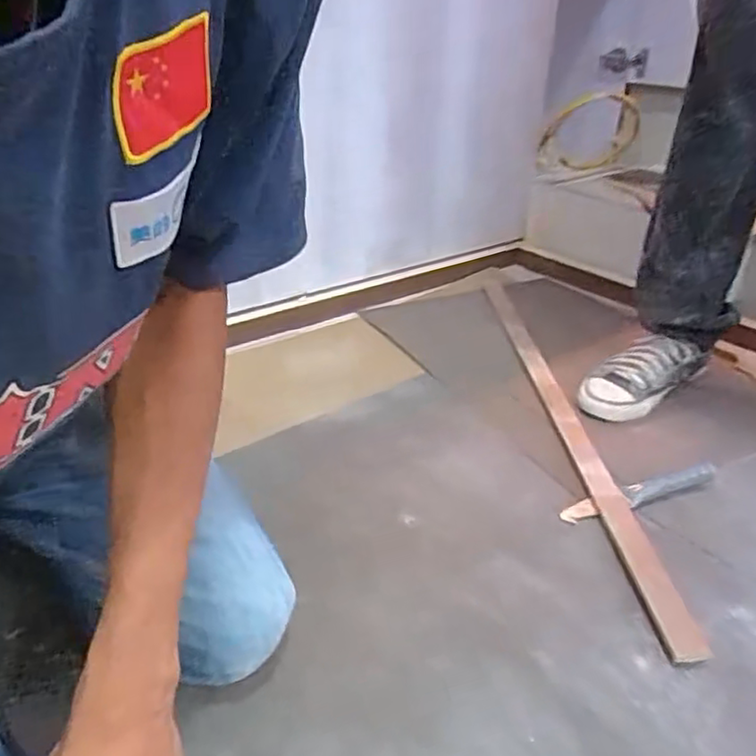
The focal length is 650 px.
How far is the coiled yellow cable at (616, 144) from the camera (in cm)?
159.3
